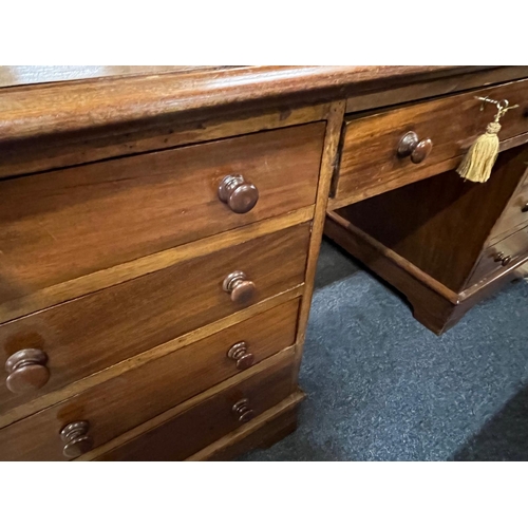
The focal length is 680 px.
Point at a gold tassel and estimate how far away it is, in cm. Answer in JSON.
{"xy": [484, 147], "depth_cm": 79.0}
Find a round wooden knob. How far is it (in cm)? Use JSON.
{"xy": [26, 371], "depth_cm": 61.8}
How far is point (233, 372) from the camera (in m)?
0.82
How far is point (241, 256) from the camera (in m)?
0.69
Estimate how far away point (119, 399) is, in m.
0.73
